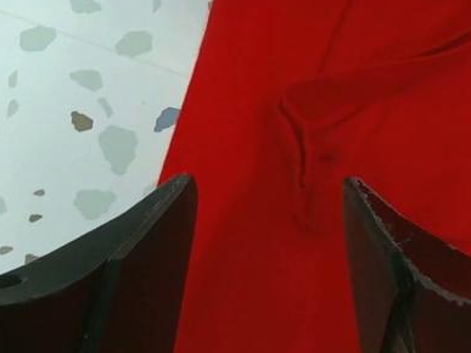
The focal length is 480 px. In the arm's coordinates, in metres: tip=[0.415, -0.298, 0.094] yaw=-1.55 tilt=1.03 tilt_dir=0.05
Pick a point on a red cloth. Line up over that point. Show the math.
Red cloth: pixel (409, 43)
Spot straight below the gripper: (279, 191)
Gap right in the image ≈ 0.063 m
Gap up in the image ≈ 0.072 m
Image right, in the arm's axes = (cos(yaw), sin(yaw)) = (cos(-1.55), sin(-1.55)) = (0.021, -1.000)
Image up, in the arm's axes = (-sin(yaw), cos(yaw)) = (1.000, 0.021)
Move = gap right * image right + gap up * image up = 0.063 * (0.021, -1.000) + 0.072 * (1.000, 0.021) = (0.073, -0.061) m
New position = tip + move = (0.415, -0.298) + (0.073, -0.061) = (0.488, -0.359) m
Length of the move = sqrt(0.073^2 + (-0.061)^2) = 0.095 m
Lined up before the move (within 0.02 m)? 0.095 >= 0.02, so no
